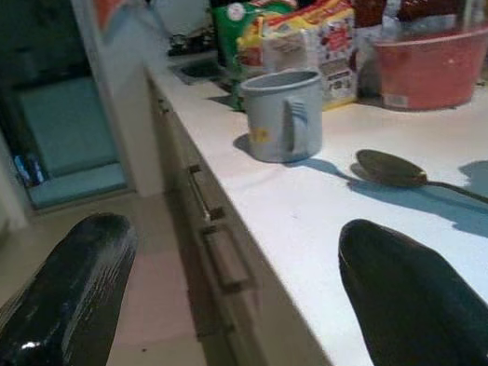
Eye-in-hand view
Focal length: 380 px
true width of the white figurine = Not in frame.
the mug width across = 7.7cm.
